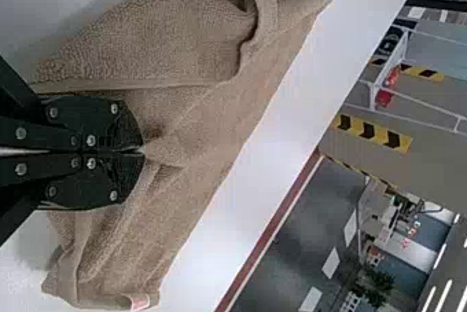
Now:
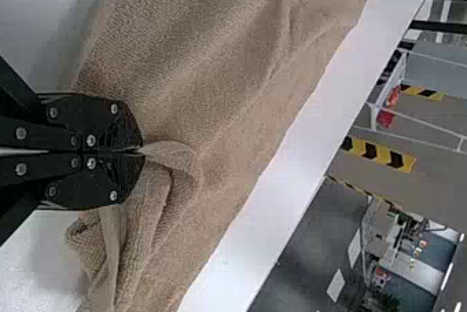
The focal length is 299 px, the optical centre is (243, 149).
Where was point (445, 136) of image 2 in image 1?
[443, 117]
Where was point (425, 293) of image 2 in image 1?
[417, 272]
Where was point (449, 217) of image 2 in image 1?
[444, 196]
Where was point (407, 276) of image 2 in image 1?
[400, 256]
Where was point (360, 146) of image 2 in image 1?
[358, 126]
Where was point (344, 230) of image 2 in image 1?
[340, 210]
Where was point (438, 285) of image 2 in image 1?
[431, 264]
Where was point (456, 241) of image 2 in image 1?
[451, 222]
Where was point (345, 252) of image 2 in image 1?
[341, 232]
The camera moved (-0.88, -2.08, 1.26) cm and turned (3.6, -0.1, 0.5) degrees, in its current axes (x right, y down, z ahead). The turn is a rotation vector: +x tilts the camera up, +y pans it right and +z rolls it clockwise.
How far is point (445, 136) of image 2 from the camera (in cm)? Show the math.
In image 1: (443, 117)
Lens distortion: small
Corrected for the turn = (443, 117) rotated by (-3.6, 0.1, -0.5) degrees = (443, 134)
Disparity in x = 443 − 445 = -2 px, too small to triangulate
Depth ≈ 209.3 cm
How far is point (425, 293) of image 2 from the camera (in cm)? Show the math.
In image 1: (417, 272)
Lens distortion: small
Corrected for the turn = (417, 272) rotated by (-3.6, 0.1, -0.5) degrees = (424, 293)
Disparity in x = 424 − 425 = -1 px, too small to triangulate
Depth ≈ 1185.5 cm
